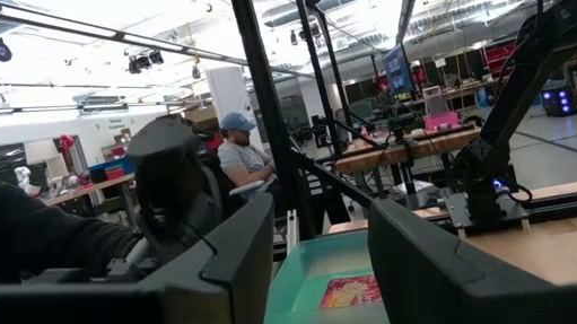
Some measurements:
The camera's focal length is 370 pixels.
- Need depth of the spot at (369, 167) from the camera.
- Approx. 2012 millimeters.
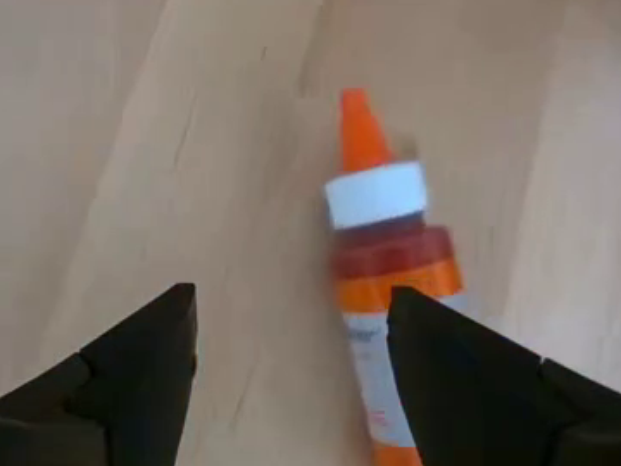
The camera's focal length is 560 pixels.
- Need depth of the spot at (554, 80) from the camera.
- Approx. 226 millimeters.
